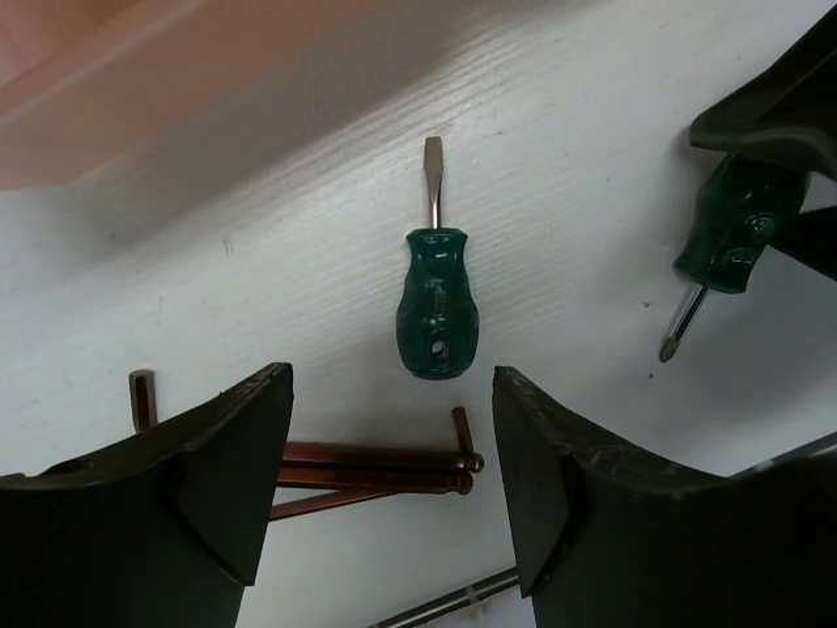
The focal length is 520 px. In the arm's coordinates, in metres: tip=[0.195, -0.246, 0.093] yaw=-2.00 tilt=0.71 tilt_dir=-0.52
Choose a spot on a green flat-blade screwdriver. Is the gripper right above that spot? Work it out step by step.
Green flat-blade screwdriver: pixel (438, 309)
Going straight down, the gripper lands at: (384, 324)
Error right in the image: about 0.020 m
Error up in the image: about 0.011 m
Image right, in the arm's axes = (cos(yaw), sin(yaw)) = (cos(-2.00), sin(-2.00)) = (-0.416, -0.909)
Image up, in the arm's axes = (-sin(yaw), cos(yaw)) = (0.909, -0.416)
Move = error right * image right + error up * image up = 0.020 * (-0.416, -0.909) + 0.011 * (0.909, -0.416) = (0.002, -0.023) m
New position = tip + move = (0.195, -0.246) + (0.002, -0.023) = (0.197, -0.269) m
Length of the move = sqrt(0.002^2 + (-0.023)^2) = 0.023 m
Lined up (within 0.02 m)? 0.023 >= 0.02, so no
